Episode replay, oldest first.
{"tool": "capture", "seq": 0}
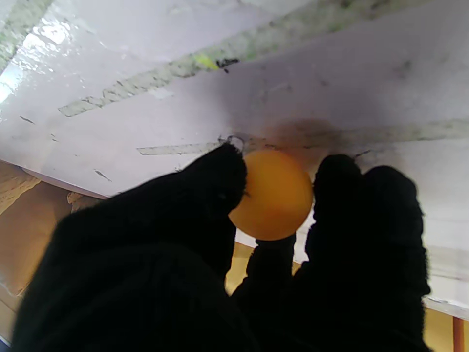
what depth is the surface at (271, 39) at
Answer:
77 millimetres
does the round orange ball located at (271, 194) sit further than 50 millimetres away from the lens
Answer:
yep
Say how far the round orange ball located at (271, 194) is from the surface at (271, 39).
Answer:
56 millimetres
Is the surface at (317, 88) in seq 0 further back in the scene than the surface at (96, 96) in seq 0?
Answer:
nope
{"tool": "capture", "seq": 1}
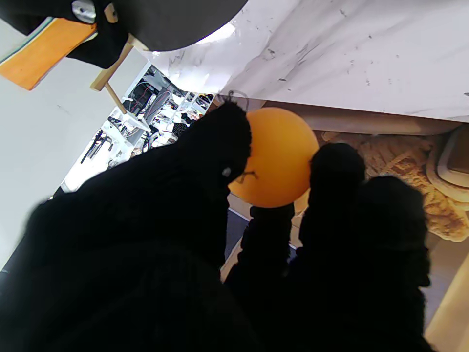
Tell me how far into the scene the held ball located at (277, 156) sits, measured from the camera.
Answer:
112 millimetres
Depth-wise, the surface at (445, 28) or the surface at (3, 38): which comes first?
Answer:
the surface at (445, 28)
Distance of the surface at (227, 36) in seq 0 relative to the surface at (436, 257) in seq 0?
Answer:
178 millimetres
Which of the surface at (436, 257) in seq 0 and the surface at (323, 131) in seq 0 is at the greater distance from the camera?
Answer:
the surface at (436, 257) in seq 0
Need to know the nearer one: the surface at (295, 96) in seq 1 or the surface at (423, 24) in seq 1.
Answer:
the surface at (423, 24) in seq 1
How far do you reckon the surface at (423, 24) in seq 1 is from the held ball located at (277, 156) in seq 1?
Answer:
274 millimetres
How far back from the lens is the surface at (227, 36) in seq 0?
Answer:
81 millimetres
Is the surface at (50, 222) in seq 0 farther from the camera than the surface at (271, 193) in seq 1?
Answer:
yep
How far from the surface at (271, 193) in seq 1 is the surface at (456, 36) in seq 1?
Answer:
288 millimetres
